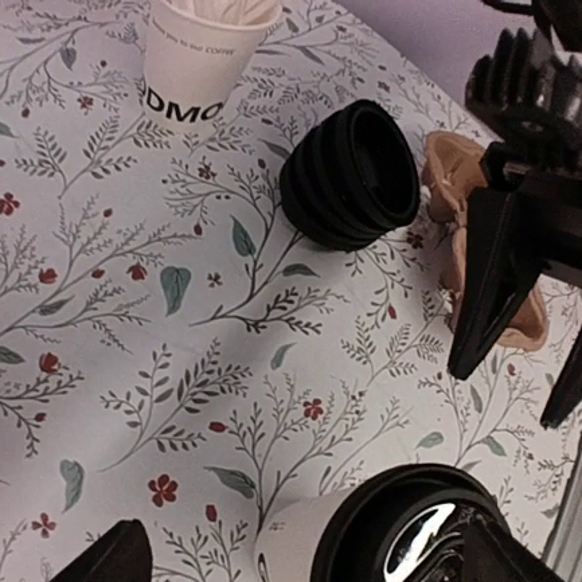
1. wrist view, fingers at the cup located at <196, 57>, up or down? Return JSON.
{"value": "up"}
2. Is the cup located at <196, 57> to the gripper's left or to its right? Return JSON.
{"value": "left"}
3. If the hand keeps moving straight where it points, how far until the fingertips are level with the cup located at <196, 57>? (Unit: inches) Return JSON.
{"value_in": 9.1}
